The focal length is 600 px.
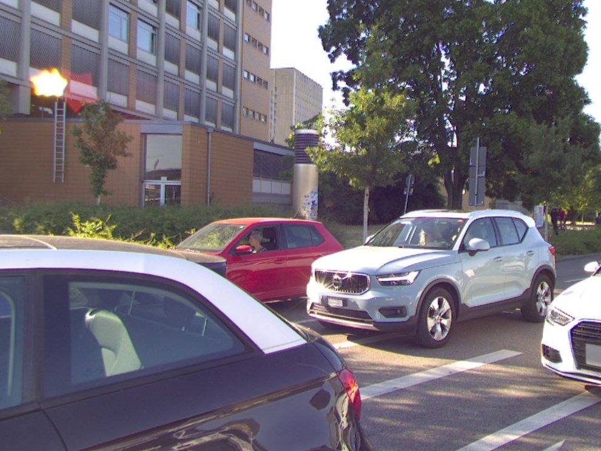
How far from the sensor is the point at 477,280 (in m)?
7.62

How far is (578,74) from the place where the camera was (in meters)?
38.1

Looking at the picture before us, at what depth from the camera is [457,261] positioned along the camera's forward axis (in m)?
7.38

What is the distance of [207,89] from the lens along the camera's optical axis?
5330 cm

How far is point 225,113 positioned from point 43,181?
2967 centimetres

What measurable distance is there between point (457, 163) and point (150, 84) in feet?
76.6

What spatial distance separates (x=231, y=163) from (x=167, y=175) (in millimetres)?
3271

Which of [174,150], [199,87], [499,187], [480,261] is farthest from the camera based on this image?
[199,87]

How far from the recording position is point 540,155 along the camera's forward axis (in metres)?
23.0

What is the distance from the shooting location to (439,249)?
7484mm

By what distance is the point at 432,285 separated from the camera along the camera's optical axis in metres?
7.07

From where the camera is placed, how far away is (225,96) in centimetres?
5665

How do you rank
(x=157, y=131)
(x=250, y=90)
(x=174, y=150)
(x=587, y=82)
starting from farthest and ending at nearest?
(x=250, y=90) → (x=587, y=82) → (x=174, y=150) → (x=157, y=131)

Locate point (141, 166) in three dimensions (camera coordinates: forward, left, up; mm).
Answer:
(28029, 7368, 2650)

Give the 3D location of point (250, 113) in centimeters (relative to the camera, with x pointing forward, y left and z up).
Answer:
(6512, 543, 1171)

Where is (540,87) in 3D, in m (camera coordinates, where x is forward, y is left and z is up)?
(34.03, -13.71, 7.57)

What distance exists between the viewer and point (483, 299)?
7.74 metres

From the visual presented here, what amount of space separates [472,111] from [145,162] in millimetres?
17688

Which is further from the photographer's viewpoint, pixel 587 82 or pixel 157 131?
pixel 587 82

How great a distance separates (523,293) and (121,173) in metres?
22.8

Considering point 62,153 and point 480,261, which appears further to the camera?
point 62,153

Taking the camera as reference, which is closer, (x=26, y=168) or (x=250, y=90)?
(x=26, y=168)

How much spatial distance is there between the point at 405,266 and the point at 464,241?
191 centimetres
